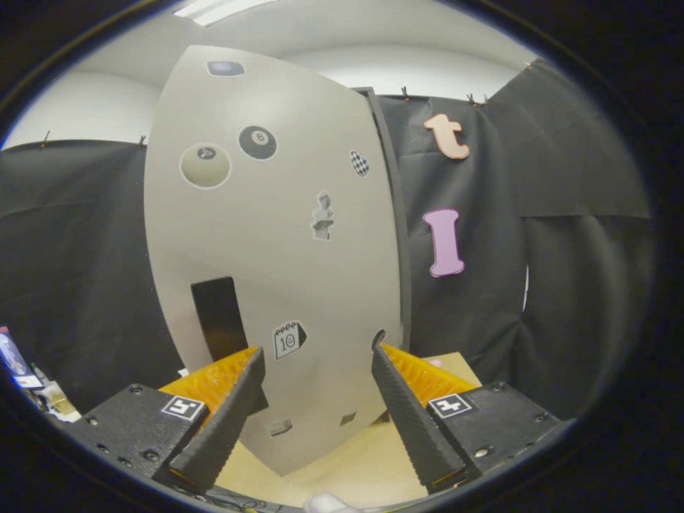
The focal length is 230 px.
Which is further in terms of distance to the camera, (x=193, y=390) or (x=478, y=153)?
(x=478, y=153)

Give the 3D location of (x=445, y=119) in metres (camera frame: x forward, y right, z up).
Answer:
(0.869, 0.565, 0.793)

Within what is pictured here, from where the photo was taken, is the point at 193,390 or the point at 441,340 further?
the point at 441,340

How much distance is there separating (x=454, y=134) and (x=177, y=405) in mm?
1288

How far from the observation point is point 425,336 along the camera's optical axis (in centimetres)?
100.0

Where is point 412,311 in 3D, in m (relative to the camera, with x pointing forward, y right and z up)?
(0.994, 0.332, -0.282)

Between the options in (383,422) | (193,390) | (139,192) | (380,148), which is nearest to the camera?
(193,390)

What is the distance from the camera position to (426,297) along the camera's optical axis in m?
0.98

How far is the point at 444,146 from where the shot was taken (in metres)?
0.89

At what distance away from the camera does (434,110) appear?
2.861ft

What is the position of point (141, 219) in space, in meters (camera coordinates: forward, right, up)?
(0.806, -0.994, 0.226)

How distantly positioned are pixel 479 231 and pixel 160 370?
5.721 ft

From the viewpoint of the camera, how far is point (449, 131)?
876 millimetres

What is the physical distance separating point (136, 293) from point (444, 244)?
57.11 inches

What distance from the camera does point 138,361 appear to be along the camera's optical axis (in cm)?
65.1

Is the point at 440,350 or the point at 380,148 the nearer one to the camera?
the point at 380,148

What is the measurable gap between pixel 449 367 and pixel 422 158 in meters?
1.04

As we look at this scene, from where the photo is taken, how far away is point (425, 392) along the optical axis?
0.09 metres

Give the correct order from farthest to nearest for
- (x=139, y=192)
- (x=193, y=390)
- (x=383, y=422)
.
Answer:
(x=139, y=192) → (x=383, y=422) → (x=193, y=390)

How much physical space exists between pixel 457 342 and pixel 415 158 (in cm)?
103.0

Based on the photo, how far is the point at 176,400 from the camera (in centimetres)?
5.7

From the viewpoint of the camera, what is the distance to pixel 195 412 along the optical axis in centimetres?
5.4

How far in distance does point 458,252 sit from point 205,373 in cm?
103.8
